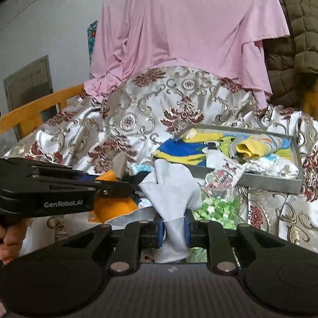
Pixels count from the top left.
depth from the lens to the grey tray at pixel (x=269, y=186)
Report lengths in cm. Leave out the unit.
30.4
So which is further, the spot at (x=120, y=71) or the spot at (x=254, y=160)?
spot at (x=120, y=71)
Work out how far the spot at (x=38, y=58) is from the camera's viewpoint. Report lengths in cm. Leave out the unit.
122.9
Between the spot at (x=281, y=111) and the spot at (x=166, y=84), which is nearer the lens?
spot at (x=281, y=111)
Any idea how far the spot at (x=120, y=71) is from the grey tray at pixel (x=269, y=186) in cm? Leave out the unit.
101.7
